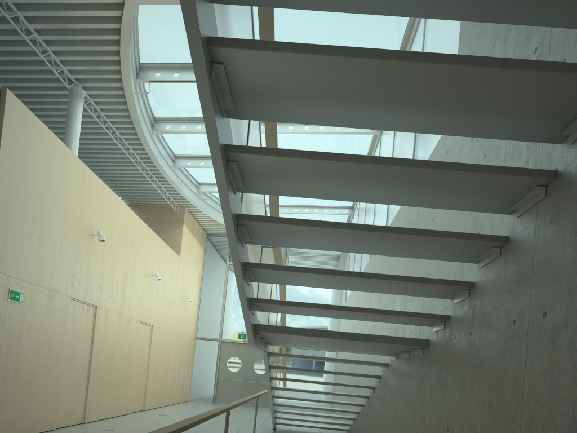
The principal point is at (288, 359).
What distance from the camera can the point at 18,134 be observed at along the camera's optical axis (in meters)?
5.71

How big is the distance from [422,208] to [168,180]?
7.95m

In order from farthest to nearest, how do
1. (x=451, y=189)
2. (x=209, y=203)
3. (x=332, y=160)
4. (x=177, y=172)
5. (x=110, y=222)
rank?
(x=209, y=203) → (x=177, y=172) → (x=110, y=222) → (x=451, y=189) → (x=332, y=160)

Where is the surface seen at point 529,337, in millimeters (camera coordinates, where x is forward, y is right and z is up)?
(2274, 1147, 107)

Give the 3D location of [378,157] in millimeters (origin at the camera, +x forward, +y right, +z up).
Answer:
(2185, 410, 925)

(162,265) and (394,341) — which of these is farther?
(162,265)

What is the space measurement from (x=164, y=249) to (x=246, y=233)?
30.9ft

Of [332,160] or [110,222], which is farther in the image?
[110,222]

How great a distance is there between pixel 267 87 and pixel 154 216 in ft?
40.1

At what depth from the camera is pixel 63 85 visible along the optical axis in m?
7.36

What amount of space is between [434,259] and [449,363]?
802 mm

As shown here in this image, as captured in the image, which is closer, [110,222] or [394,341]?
[394,341]

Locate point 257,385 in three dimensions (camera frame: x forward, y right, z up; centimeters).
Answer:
(1602, -105, -85)

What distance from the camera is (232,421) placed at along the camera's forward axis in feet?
35.7

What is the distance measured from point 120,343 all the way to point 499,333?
8.20 metres

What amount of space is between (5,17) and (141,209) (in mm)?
7281

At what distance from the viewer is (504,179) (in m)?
2.21

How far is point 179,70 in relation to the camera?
7.65 meters

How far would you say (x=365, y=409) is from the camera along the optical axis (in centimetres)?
760

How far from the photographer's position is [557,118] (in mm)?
1966

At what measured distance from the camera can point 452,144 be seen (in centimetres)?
395

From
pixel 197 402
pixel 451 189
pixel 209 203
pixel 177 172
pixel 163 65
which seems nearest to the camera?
pixel 451 189

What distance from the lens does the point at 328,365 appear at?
15928mm
